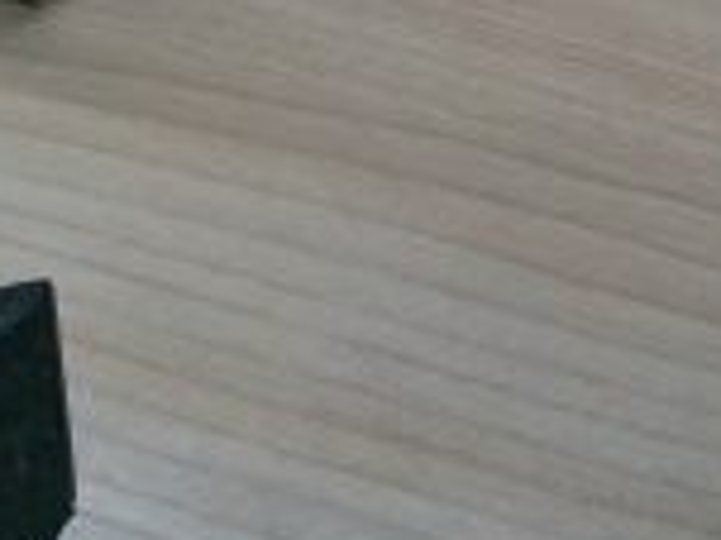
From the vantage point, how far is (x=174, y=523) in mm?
119

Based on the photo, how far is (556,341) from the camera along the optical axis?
0.133 meters

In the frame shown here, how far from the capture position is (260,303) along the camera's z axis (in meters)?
0.137

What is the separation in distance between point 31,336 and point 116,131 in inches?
2.79

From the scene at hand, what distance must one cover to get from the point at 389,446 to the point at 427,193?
0.040 m

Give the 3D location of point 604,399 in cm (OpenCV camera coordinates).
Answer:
(3.0, 1.6, 12.7)

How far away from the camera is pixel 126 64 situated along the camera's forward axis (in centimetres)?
16.4

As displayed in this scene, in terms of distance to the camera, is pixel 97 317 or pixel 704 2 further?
pixel 704 2

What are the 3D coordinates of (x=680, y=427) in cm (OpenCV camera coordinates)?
(3.9, 1.9, 12.5)

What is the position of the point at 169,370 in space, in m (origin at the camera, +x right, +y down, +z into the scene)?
(-0.024, 0.013, 0.131)

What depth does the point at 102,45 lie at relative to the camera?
0.545 ft

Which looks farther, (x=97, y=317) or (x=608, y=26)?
(x=608, y=26)

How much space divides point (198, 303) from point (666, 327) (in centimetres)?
6.1

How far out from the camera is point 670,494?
120 millimetres

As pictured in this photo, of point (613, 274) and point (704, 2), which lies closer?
point (613, 274)

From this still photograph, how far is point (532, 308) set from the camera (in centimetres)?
13.6

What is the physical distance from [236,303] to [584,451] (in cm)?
4.8

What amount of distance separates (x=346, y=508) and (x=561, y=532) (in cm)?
2.5

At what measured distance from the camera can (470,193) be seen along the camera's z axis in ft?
0.482

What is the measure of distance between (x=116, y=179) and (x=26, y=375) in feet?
0.214

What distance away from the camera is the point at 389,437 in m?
0.125
